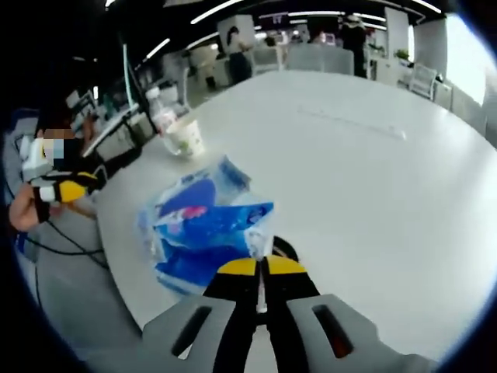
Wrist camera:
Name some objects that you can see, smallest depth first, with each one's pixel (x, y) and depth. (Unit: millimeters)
black tape roll: [281, 247]; 173 mm
white paper cup: [182, 137]; 295 mm
clear plastic bottle: [162, 116]; 297 mm
white chair: [336, 60]; 684 mm
white chair: [302, 57]; 789 mm
white chair: [263, 60]; 1984 mm

